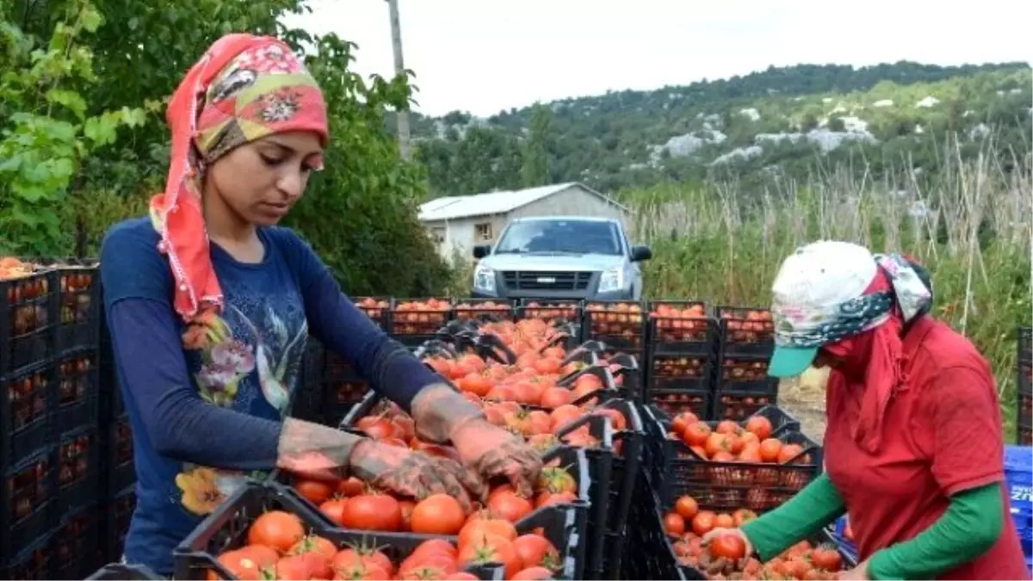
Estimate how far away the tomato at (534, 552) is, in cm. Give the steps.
Edges: (515, 550), (555, 550)
Physical span: about 7.4 cm
Apparent span = 555 - 515 = 40 px
Focal length: about 1110 px
Depth = focal length * physical span / apparent span = 1110 * 7.4 / 40 = 205.3 cm
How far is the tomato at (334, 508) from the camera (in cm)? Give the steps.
Edges: (340, 495), (340, 525)
Physical span: about 5.9 cm
Apparent span = 525 - 495 = 30 px
Depth = focal length * physical span / apparent span = 1110 * 5.9 / 30 = 218.3 cm
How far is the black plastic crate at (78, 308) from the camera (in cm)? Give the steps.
Edges: (77, 266), (77, 348)
Physical span: about 33.9 cm
Apparent span = 348 - 266 = 82 px
Depth = focal length * physical span / apparent span = 1110 * 33.9 / 82 = 458.9 cm
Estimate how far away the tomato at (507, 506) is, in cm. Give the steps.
Edges: (490, 494), (526, 516)
Physical span: about 8.4 cm
Apparent span = sqrt((526 - 490)^2 + (516 - 494)^2) = 42 px
Depth = focal length * physical span / apparent span = 1110 * 8.4 / 42 = 222.0 cm
